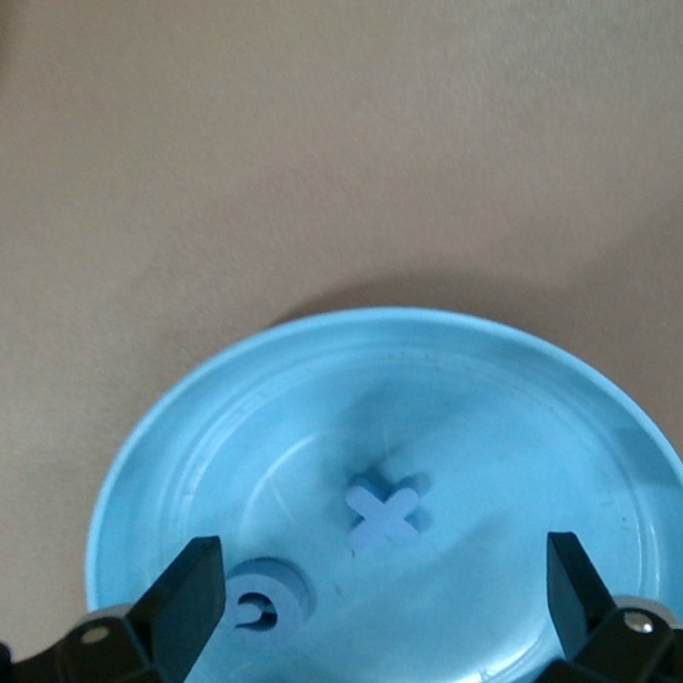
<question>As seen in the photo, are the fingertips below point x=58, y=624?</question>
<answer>no</answer>
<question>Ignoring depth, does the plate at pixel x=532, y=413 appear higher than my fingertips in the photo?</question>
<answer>yes</answer>
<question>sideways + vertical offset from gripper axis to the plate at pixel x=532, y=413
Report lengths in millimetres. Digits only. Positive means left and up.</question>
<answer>-46, 36</answer>
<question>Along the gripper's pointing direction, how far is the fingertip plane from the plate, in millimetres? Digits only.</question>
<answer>14</answer>
